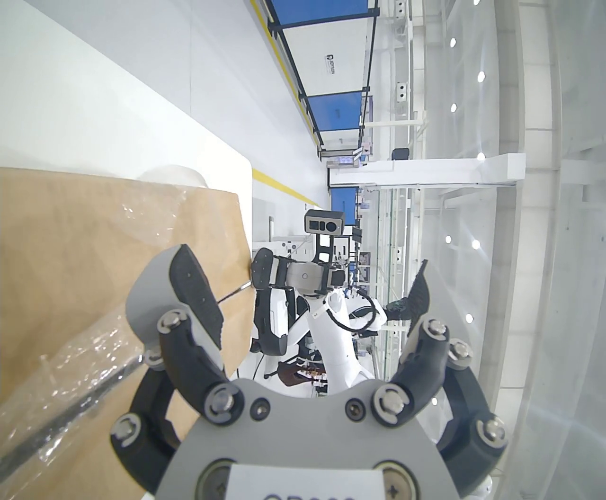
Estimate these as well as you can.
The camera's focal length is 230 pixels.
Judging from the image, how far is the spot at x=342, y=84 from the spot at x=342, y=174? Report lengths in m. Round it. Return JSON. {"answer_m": 2.7}
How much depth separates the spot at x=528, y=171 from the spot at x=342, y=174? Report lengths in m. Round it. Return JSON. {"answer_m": 2.2}
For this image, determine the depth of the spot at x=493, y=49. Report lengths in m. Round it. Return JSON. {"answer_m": 3.8}
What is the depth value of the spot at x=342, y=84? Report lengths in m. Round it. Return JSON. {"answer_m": 3.2}
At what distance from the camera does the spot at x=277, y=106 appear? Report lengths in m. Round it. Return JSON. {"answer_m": 2.7}
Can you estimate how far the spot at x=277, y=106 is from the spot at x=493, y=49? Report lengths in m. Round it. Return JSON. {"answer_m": 4.4}
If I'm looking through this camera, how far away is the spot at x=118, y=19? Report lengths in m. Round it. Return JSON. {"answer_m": 0.8}
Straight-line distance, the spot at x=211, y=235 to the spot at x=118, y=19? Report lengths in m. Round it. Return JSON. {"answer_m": 1.3}
